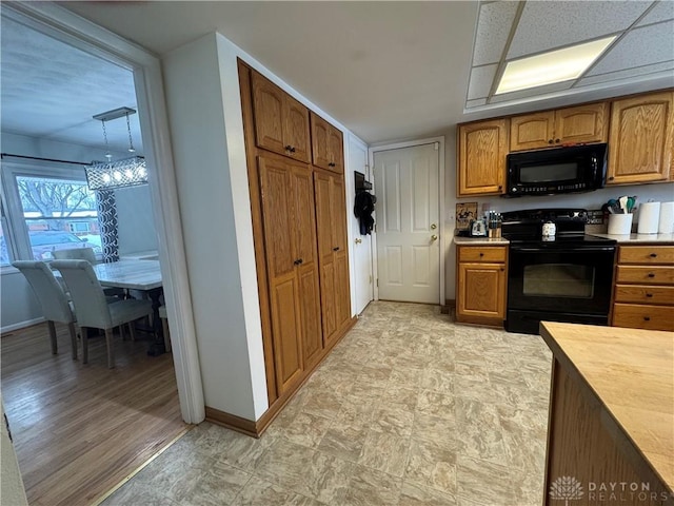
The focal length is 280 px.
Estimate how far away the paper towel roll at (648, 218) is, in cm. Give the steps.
Opposite edges: (650, 201), (647, 234)
Physical size: about 30.3 cm
Apparent size = sqrt((650 - 647)^2 + (234 - 201)^2) = 33 px
Depth = focal length * physical size / apparent size = 280 * 30.3 / 33 = 257.1 cm
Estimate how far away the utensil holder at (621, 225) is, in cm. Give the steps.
Opposite edges: (608, 224), (632, 224)
Physical size: about 22.9 cm
Apparent size = 632 - 608 = 24 px
Depth = focal length * physical size / apparent size = 280 * 22.9 / 24 = 267.2 cm
